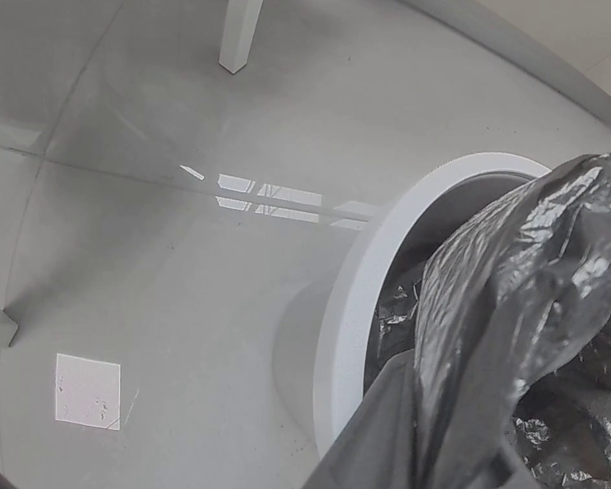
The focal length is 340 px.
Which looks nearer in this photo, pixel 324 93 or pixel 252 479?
pixel 252 479

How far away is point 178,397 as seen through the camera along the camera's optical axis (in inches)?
11.96

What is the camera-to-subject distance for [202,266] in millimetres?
336

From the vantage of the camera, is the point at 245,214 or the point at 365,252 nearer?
the point at 365,252

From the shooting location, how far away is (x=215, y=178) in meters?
0.36

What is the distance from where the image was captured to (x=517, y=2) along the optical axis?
406 mm

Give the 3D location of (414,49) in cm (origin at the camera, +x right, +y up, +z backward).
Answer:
(17.6, 34.3, -50.4)

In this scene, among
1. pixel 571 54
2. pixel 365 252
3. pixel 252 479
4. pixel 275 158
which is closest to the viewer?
pixel 365 252

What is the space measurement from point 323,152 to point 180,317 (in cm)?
24.0

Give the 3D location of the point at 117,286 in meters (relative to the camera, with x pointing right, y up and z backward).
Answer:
(-0.174, -0.042, -0.310)

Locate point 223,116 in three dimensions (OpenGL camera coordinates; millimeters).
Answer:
(-99, 141, -377)

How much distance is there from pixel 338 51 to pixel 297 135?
0.17 meters

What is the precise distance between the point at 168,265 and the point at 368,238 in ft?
0.84

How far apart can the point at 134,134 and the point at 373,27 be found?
0.41 metres

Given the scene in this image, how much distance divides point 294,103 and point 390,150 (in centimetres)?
14.3

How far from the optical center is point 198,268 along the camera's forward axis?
1.101 ft

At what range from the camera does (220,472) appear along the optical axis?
0.969ft

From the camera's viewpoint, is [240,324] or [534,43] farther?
[534,43]

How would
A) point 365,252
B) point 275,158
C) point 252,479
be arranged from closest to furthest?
1. point 365,252
2. point 252,479
3. point 275,158

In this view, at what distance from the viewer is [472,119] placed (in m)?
0.51

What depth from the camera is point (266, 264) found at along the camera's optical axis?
0.35 m

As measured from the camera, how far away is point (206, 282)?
334mm

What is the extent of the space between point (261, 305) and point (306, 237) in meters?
0.09
